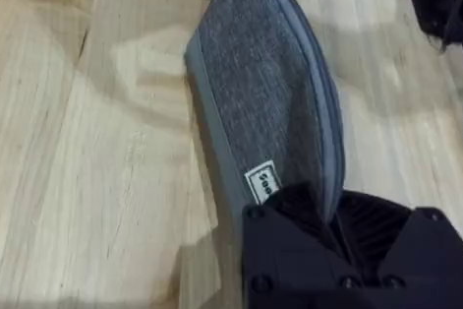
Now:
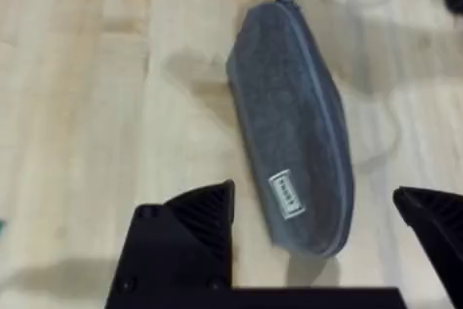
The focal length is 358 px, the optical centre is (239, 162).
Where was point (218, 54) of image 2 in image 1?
[174, 42]
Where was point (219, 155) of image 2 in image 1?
[166, 158]
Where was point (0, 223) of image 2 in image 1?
out of view
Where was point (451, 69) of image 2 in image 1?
[427, 88]
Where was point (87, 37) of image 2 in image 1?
[9, 3]
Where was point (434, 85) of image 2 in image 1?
[410, 102]
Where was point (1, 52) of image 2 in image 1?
out of view
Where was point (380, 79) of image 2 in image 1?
[356, 90]
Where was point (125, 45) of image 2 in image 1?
[57, 18]
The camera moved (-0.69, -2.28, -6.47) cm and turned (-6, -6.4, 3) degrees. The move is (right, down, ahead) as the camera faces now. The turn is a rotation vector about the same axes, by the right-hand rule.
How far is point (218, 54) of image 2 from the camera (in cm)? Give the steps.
In image 1: (174, 42)
Lens distortion: small
With the camera's turn undone = (174, 42) rotated by (6, 6.4, -3) degrees = (206, 4)
Shift in y = 4 - 54 = -50 px
Pixels from centre = 4 - 162 = -158 px
Depth = (focal length * move down - pixels from centre * move ahead) / shift = (358 * (-2.28) - (-158) * (-6.47)) / (-50) = (-816.24 - 1022.26) / (-50) = -1838.5 / (-50) = 36.8 cm
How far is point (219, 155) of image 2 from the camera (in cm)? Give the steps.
In image 1: (166, 158)
Lens distortion: small
With the camera's turn undone = (166, 158) rotated by (6, 6.4, -3) degrees = (206, 123)
Shift in y = 123 - 155 = -32 px
Pixels from centre = 123 - 162 = -39 px
Depth = (focal length * move down - pixels from centre * move ahead) / shift = (358 * (-2.28) - (-39) * (-6.47)) / (-32) = (-816.24 - 252.33) / (-32) = -1068.57 / (-32) = 33.4 cm
